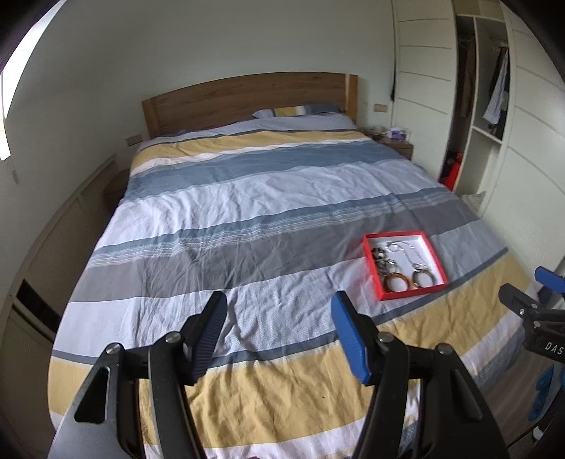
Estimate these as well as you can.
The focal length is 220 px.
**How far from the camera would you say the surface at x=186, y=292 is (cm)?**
About 50.9 centimetres.

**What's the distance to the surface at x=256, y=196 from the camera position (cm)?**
The camera is 82.9 centimetres from the surface at x=256, y=196.

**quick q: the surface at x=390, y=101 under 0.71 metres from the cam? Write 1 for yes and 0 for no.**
0

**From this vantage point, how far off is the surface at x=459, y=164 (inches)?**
49.2 inches.

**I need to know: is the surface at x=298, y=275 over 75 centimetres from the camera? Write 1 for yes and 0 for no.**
0

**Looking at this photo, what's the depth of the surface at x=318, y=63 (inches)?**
Maybe 54.2 inches.

